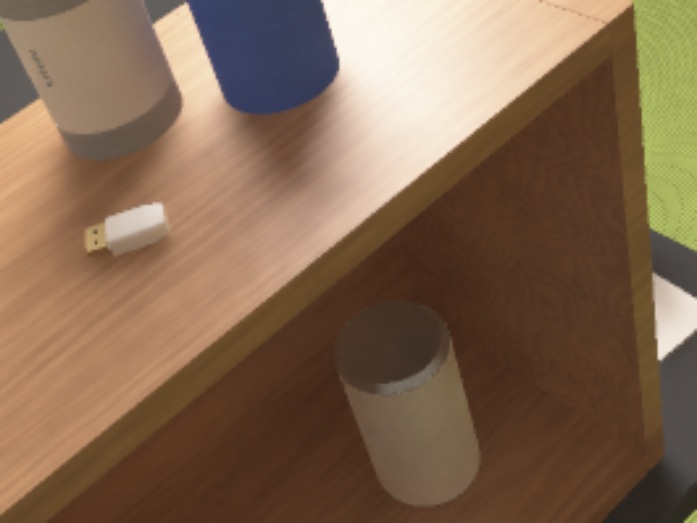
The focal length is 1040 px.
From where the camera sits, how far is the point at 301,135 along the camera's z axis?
42.4 cm

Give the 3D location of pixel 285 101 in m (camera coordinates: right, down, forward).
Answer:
(-0.026, -0.067, 0.434)

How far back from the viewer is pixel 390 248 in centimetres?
71.6

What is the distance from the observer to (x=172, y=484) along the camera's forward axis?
2.212 feet

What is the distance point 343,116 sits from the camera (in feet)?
1.40

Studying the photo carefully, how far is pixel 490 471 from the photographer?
0.67 m

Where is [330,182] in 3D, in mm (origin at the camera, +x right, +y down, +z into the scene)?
(-7, -30, 399)

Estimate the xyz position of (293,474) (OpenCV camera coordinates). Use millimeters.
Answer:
(-37, 138, 695)

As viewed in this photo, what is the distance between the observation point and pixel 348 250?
0.38 meters

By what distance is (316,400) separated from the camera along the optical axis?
73.2 cm

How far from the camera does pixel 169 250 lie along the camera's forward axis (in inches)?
15.48

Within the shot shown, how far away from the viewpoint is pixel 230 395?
673mm
